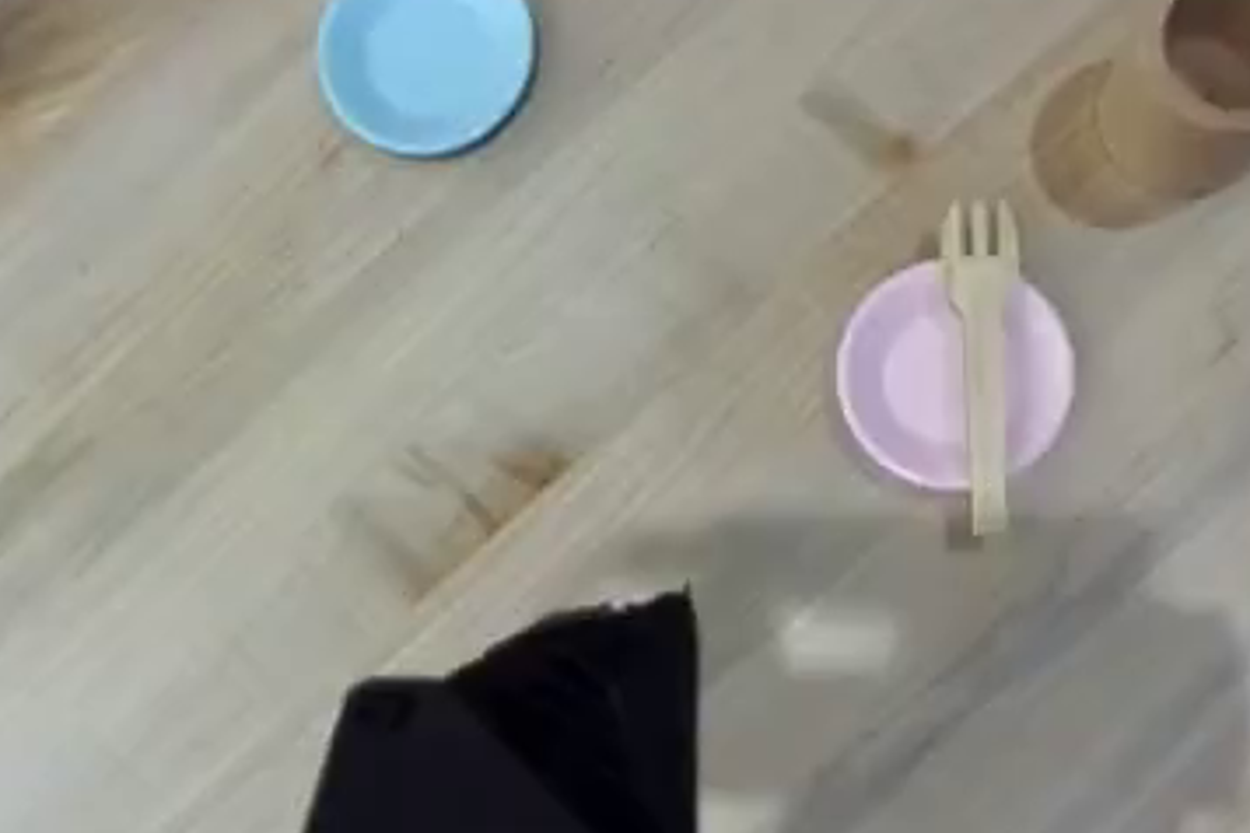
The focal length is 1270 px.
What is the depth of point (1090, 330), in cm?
44.0
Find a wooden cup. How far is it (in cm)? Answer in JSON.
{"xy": [1244, 26], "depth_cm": 41.4}
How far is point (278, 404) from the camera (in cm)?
46.0
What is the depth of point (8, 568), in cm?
46.3
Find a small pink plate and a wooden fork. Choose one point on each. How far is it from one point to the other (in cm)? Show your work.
Small pink plate: pixel (901, 386), depth: about 44.0 cm
Wooden fork: pixel (978, 253), depth: about 43.7 cm
Gap in the image plane: about 5.2 cm
Depth gap = 44.0 - 43.7 = 0.3 cm
Distance = sqrt(gap in the image plane^2 + depth gap^2) = sqrt(5.2^2 + 0.3^2) = 5.2 cm
